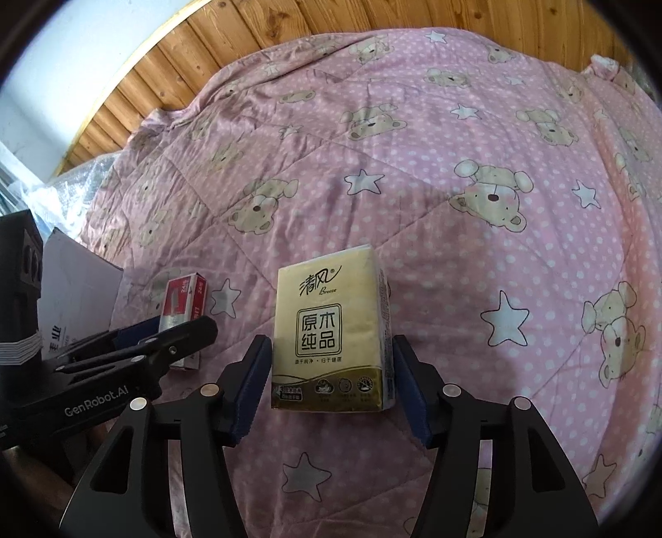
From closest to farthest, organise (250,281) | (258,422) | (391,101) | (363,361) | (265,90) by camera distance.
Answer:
(363,361)
(258,422)
(250,281)
(391,101)
(265,90)

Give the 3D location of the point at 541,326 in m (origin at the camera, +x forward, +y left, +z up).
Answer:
(0.093, -0.107, -0.026)

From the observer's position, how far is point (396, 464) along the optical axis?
3.61 inches

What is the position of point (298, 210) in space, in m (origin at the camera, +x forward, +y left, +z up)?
(0.177, 0.022, 0.046)

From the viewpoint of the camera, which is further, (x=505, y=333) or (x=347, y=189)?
(x=347, y=189)

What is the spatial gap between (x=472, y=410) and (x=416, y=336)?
0.180ft

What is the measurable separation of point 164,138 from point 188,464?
0.57 m

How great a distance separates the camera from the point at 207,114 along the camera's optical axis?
0.33 m

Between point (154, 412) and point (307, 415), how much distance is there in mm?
77

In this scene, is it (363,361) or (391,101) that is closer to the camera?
(363,361)

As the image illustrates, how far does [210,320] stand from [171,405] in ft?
0.25

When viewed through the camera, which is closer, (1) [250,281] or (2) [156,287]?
(1) [250,281]

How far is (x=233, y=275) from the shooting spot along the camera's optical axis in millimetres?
173

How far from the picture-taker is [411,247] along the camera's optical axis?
13.6cm

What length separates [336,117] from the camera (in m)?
0.22

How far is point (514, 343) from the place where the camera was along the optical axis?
0.314 feet

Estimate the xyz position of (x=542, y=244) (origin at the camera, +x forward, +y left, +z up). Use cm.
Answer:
(10.8, -12.3, 1.7)

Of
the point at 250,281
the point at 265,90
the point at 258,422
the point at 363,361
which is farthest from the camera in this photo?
the point at 265,90

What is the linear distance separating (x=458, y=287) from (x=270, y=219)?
13.6 cm

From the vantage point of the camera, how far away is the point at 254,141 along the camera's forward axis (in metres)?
0.25

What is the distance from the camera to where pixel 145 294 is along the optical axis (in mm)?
210

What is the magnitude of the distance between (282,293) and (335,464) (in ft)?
0.30

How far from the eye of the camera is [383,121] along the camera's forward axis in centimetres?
19.3
